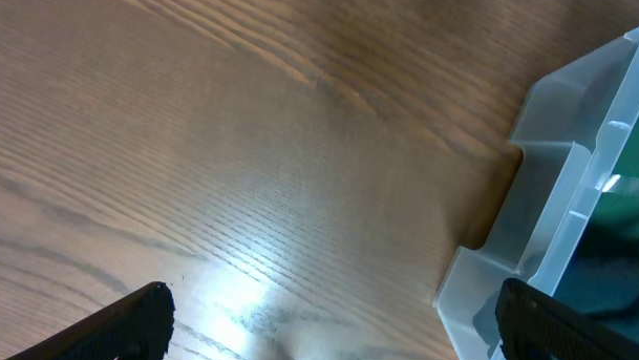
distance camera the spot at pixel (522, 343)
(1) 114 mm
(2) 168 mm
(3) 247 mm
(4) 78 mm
(4) 78 mm

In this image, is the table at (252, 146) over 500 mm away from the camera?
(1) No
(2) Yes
(1) No

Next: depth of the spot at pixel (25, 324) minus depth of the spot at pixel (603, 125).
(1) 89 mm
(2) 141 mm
(2) 141 mm

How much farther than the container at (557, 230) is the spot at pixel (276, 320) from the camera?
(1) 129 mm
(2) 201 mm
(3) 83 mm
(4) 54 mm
(1) 129 mm

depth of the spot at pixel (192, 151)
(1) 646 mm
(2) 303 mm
(2) 303 mm

